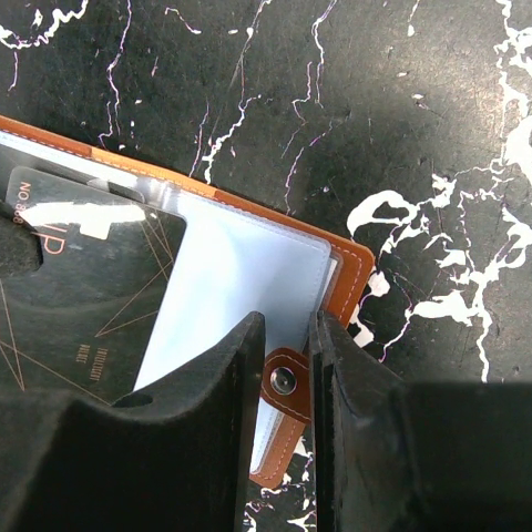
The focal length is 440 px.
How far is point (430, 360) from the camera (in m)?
0.151
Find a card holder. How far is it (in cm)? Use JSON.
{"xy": [251, 229], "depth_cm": 14.5}
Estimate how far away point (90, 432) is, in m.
0.037
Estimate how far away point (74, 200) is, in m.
0.140
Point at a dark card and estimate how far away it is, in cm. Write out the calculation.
Pixel: (69, 324)
Edge pixels: (8, 279), (159, 308)
Apparent size = √((159 − 8)² + (308 − 279)²) = 154 px
Actual size ≈ 5.0 cm
Depth = focal length × actual size ÷ apparent size = 440 × 5.0 ÷ 154 = 14.3 cm
